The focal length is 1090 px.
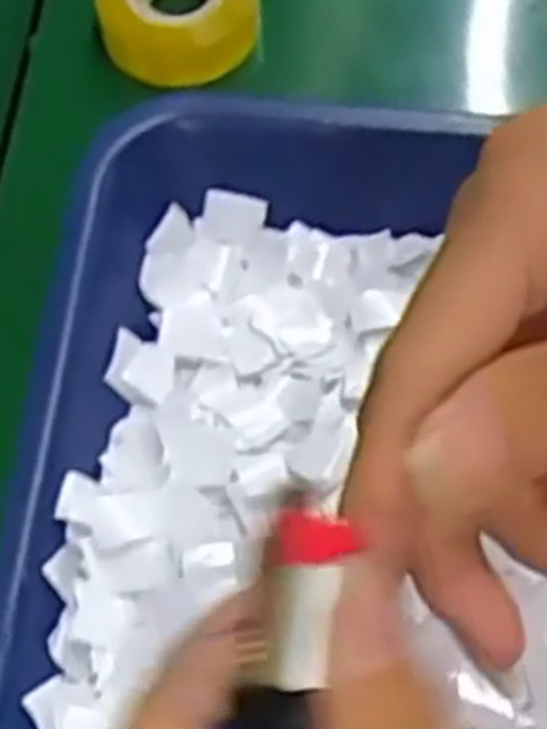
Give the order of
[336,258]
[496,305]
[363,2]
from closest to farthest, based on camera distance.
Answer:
[496,305] → [336,258] → [363,2]

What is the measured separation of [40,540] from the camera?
0.302m

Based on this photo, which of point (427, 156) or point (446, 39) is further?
point (446, 39)

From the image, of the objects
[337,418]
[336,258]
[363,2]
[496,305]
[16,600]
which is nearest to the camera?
[496,305]

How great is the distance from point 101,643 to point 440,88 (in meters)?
0.363

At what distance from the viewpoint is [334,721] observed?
16.2cm

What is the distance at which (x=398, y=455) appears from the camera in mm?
186

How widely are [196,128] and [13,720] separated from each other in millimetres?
200

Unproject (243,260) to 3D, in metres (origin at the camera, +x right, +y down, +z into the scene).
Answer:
(-0.011, -0.034, 0.375)

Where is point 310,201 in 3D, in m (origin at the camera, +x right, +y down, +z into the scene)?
(0.012, -0.053, 0.377)

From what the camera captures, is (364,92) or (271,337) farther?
(364,92)

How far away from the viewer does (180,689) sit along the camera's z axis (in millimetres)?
167

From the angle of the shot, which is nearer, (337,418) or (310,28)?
(337,418)

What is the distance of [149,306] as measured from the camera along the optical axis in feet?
1.193

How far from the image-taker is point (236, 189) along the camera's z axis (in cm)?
37.8

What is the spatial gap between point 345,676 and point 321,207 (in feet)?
0.772

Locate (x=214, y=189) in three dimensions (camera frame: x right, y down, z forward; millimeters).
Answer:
(-20, -57, 378)

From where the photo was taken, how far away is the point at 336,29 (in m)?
0.540

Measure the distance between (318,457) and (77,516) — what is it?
0.236ft

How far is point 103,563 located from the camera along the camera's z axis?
0.306 metres

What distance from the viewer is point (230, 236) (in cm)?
37.8

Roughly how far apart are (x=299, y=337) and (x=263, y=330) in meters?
0.011

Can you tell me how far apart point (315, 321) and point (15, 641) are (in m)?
0.141
